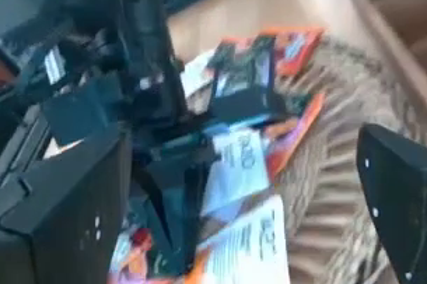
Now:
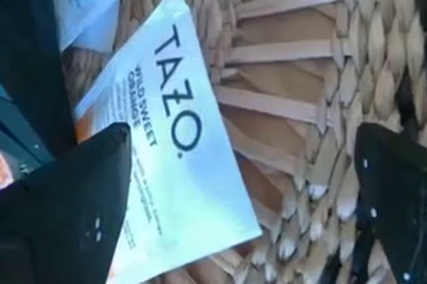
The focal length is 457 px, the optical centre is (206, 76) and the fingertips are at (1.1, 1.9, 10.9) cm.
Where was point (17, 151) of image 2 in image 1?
[167, 252]
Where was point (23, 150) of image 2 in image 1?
[170, 252]
